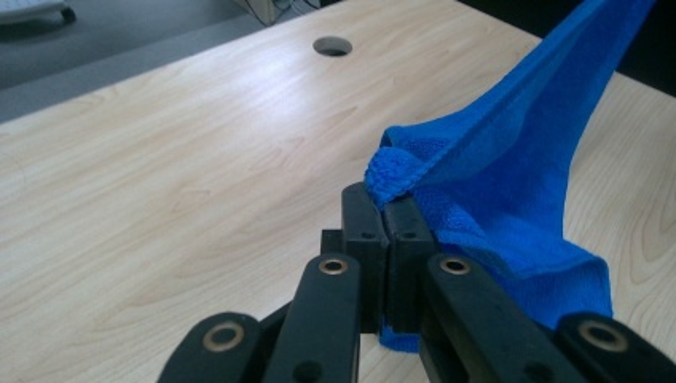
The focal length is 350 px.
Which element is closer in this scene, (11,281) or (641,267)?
(11,281)

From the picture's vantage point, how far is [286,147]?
12.52 inches

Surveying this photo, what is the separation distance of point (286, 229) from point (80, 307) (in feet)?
0.46

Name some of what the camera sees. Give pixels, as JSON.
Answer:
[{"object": "cloth", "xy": [510, 160]}]

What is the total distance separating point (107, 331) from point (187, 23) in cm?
169.4

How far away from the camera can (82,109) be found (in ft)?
1.09

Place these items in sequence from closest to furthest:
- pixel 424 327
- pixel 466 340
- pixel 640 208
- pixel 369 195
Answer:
pixel 466 340
pixel 424 327
pixel 369 195
pixel 640 208

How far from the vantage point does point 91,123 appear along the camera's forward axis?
320mm

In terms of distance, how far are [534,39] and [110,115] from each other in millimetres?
537

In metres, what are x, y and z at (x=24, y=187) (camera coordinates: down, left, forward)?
(-0.003, 0.249, 0.272)

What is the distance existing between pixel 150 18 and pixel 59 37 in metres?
0.36

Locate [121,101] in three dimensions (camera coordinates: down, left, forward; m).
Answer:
(-0.090, 0.216, 0.342)

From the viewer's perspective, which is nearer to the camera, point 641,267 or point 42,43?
point 641,267

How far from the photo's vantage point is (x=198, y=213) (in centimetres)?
26.8

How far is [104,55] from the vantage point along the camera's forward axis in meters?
1.38

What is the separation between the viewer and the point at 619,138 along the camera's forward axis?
1.181 ft

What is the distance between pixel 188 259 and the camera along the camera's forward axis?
244mm

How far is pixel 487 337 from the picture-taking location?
0.170ft
